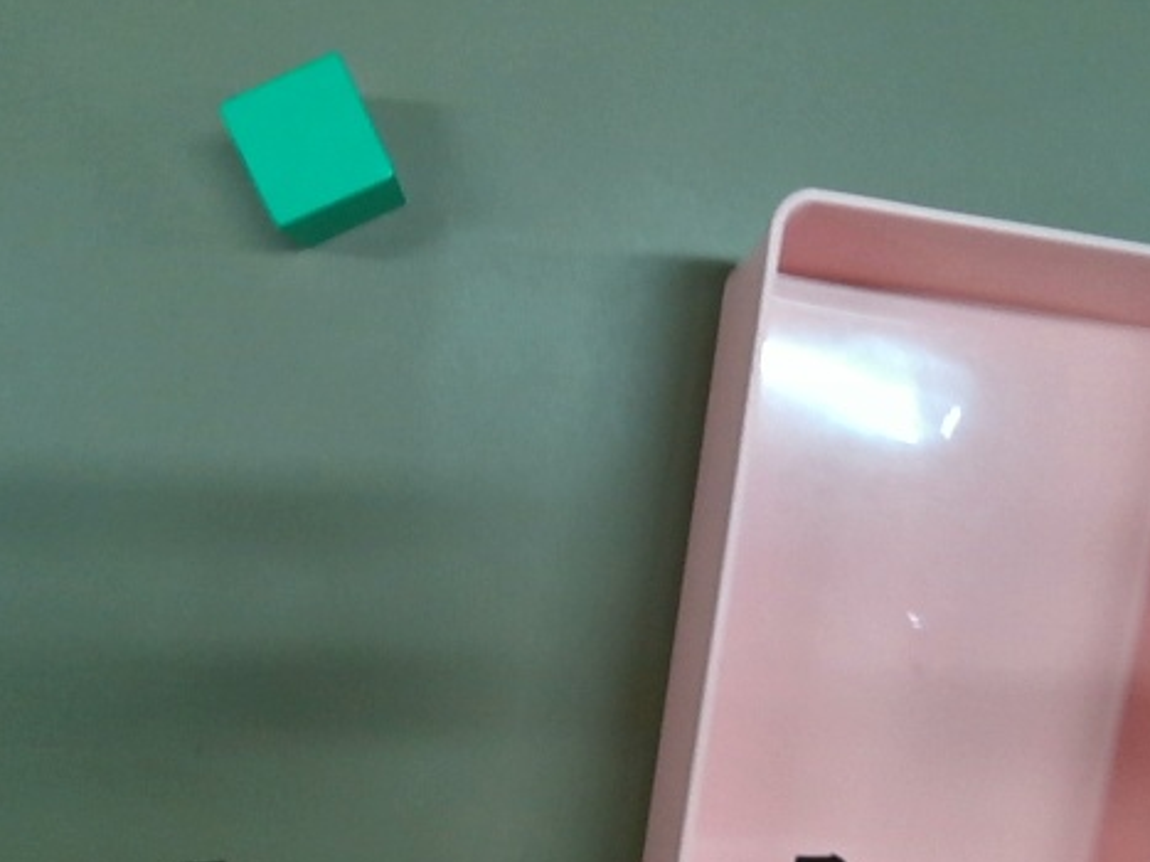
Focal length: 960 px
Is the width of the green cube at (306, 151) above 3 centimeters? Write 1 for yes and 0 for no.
1
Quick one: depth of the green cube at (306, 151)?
about 35.0 centimeters
